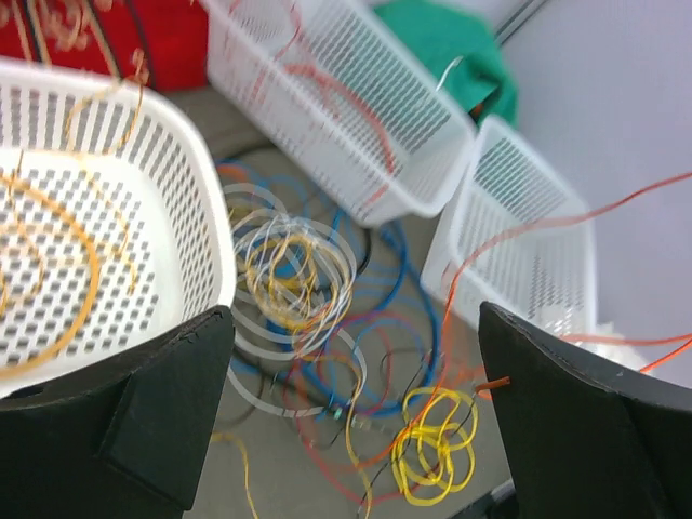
Relative to where the hand is now, is the white basket at (261,62) left or right?
A: right B: left
B

How far forward along the tool axis does the white basket at (261,62) sit relative to the gripper's fingertips?
A: 52.9 centimetres B: 21.7 centimetres C: 33.9 centimetres D: 82.7 centimetres
C

